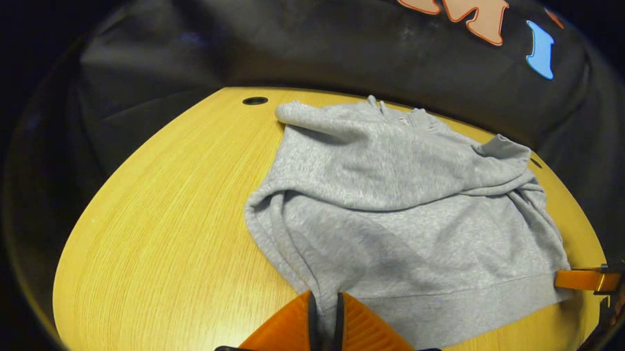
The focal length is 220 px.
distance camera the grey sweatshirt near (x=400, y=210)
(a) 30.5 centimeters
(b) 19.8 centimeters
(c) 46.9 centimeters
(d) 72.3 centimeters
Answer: (b) 19.8 centimeters
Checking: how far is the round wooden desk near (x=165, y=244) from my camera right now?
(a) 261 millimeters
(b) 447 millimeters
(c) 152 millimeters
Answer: (c) 152 millimeters
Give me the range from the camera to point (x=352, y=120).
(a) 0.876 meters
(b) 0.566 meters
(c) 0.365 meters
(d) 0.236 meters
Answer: (d) 0.236 meters
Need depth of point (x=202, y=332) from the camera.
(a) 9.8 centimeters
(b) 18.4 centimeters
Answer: (a) 9.8 centimeters
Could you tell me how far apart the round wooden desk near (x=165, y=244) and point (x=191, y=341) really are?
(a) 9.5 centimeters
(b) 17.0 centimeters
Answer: (a) 9.5 centimeters
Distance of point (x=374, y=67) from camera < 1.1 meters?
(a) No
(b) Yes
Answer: (b) Yes
